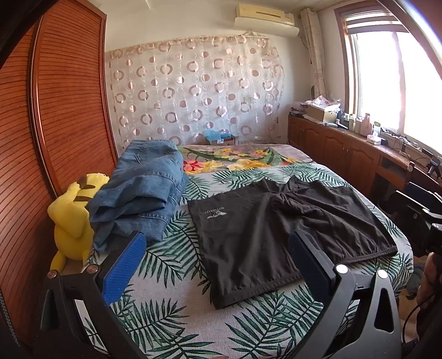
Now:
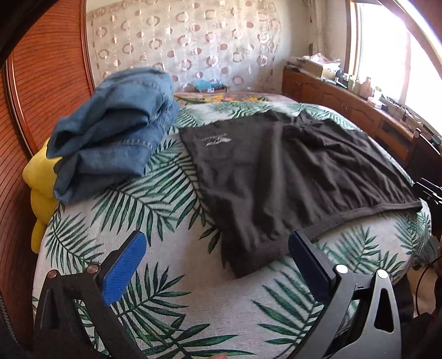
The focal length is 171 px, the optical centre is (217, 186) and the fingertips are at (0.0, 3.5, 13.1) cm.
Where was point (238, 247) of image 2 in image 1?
[217, 292]
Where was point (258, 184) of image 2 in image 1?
[239, 250]
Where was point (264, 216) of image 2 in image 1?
[238, 273]
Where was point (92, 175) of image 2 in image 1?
[124, 237]
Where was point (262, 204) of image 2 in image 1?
[239, 265]
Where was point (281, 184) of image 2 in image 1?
[256, 250]
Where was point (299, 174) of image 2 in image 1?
[272, 241]
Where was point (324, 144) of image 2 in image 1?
[302, 211]
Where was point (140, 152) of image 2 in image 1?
[159, 225]
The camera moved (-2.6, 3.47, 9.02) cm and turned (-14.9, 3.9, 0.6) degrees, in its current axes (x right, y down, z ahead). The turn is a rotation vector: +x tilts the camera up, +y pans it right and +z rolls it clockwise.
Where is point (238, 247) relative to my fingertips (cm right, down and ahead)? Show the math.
Same point in image 1: (217, 292)
Lens distortion: large, but it mostly cancels out here
With the camera's turn undone = (217, 292) rotated by (14.9, -3.9, -0.6) degrees = (207, 238)
Shift in x = 207 − 238 = -31 px
Pixels from centre = 207 − 217 = -10 px
Depth = (focal length × move right − pixels from centre × move ahead) ÷ shift = (171 × (-2.6) − (-10) × 9.02) ÷ (-31) = (-444.6 − (-90.2)) ÷ (-31) = -354.4 ÷ (-31) = 11.4 cm
Right of the camera ≈ 1.5 cm
Down from the camera ≈ 4.3 cm
Offset = (right, down, depth) − fingertips = (1.5, 4.3, 11.4) − (0.0, 3.5, 13.1) = (1.5, 0.8, -1.7) cm
If I closed now, would that point be between the fingertips? yes
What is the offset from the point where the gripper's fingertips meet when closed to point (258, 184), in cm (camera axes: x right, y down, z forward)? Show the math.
Same point in image 1: (239, 250)
Lens distortion: small
With the camera's turn undone = (239, 250) rotated by (14.9, -3.9, -0.6) degrees = (227, 202)
Shift in x = 227 − 258 = -31 px
Pixels from centre = 227 − 217 = 10 px
Depth = (focal length × move right − pixels from centre × move ahead) ÷ shift = (171 × (-2.6) − 10 × 9.02) ÷ (-31) = (-444.6 − 90.2) ÷ (-31) = -534.8 ÷ (-31) = 17.3 cm
Right of the camera ≈ 4.3 cm
Down from the camera ≈ -0.2 cm
Offset = (right, down, depth) − fingertips = (4.3, -0.2, 17.3) − (0.0, 3.5, 13.1) = (4.3, -3.7, 4.2) cm
If I closed now, would that point be between the fingertips? no
